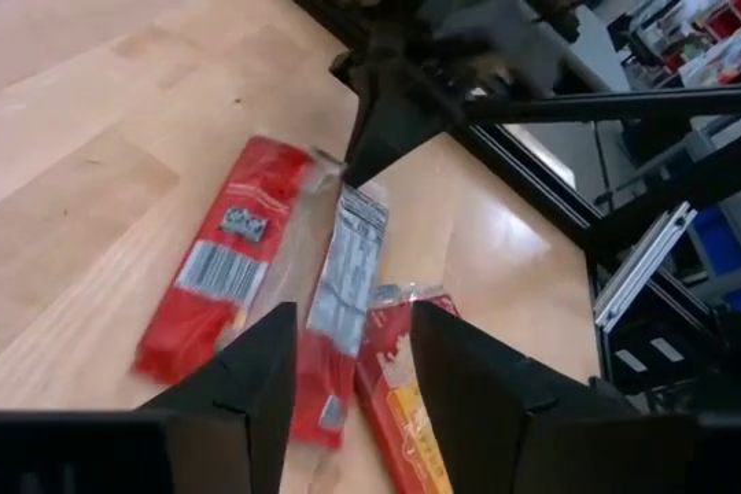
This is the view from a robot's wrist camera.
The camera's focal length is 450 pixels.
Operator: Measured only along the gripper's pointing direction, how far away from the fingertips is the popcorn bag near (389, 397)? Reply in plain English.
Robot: That'd be 4.0 inches.
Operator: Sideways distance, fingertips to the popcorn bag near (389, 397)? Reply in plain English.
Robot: Roughly 1.2 inches to the right.
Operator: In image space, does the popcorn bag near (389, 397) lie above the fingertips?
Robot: No.
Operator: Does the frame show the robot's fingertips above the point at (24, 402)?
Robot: Yes.
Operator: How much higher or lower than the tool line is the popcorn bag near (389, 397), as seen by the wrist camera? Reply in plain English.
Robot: You need 3.9 inches down.
